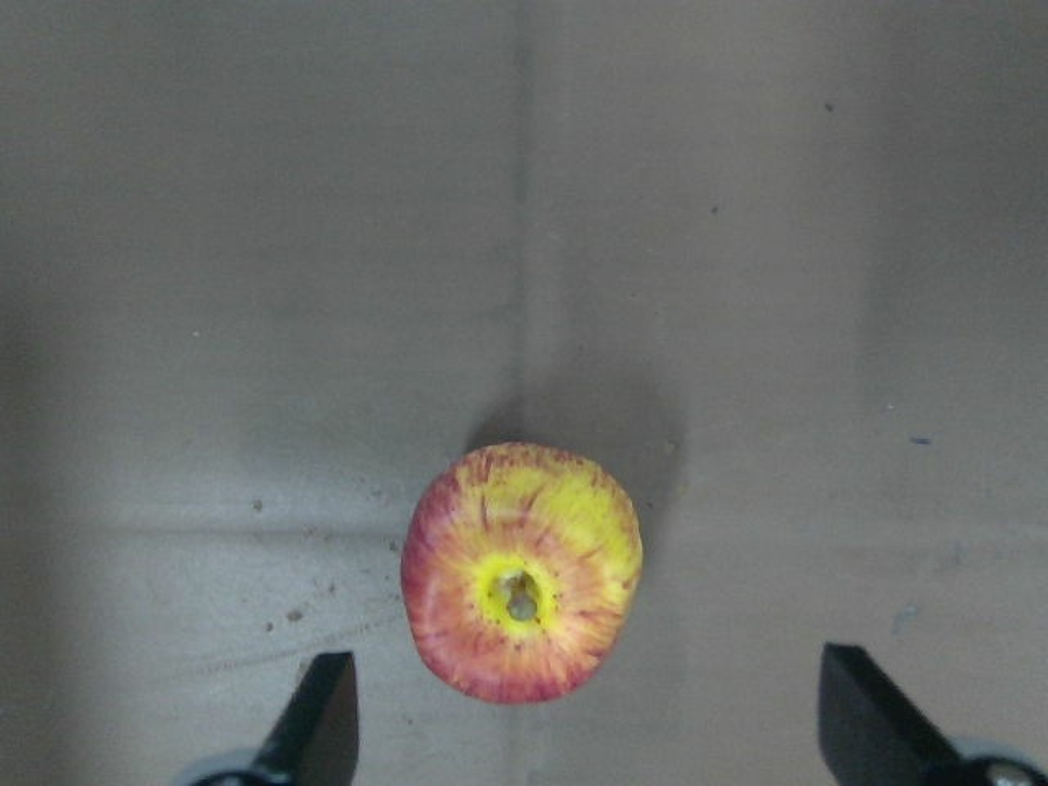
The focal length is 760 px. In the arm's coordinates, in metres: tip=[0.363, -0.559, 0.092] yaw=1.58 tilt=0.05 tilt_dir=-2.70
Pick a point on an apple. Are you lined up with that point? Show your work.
Apple: at (521, 547)
Where the gripper would land: (578, 620)
Error right in the image ≈ -0.015 m
Error up in the image ≈ 0.018 m
Image right, in the arm's axes = (cos(yaw), sin(yaw)) = (cos(1.58), sin(1.58)) = (-0.009, 1.000)
Image up, in the arm's axes = (-sin(yaw), cos(yaw)) = (-1.000, -0.009)
Move = error right * image right + error up * image up = -0.015 * (-0.009, 1.000) + 0.018 * (-1.000, -0.009) = (-0.018, -0.015) m
Goal = tip + move = (0.363, -0.559) + (-0.018, -0.015) = (0.345, -0.574) m
Length of the move = sqrt((-0.018)^2 + (-0.015)^2) = 0.023 m
Lined up (within 0.02 m)? 0.023 >= 0.02, so no
